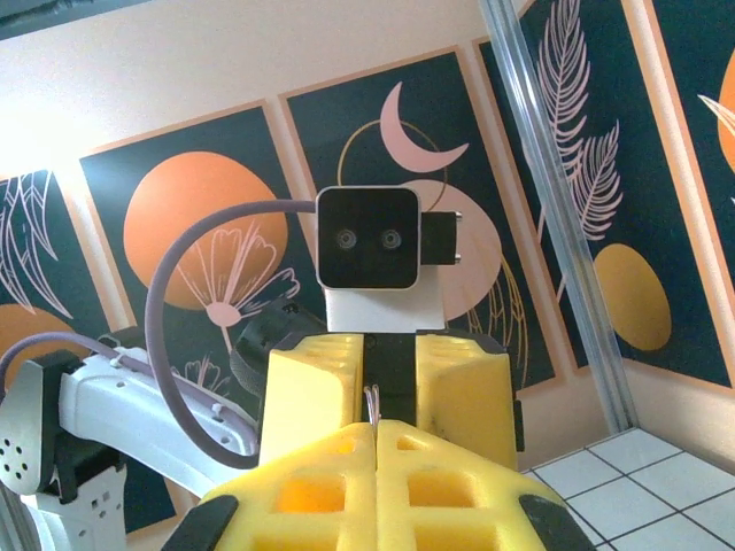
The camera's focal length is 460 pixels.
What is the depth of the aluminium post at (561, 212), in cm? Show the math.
Real span ≈ 5.0 cm
Opposite edges: (546, 217), (575, 208)
Span in pixels = sqrt((575 - 546)^2 + (217 - 208)^2) = 30 px
Depth = focal length * real span / span in pixels = 460 * 5.0 / 30 = 76.7 cm
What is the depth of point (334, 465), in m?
0.072
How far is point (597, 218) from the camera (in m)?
0.736
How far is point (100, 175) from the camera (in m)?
0.727
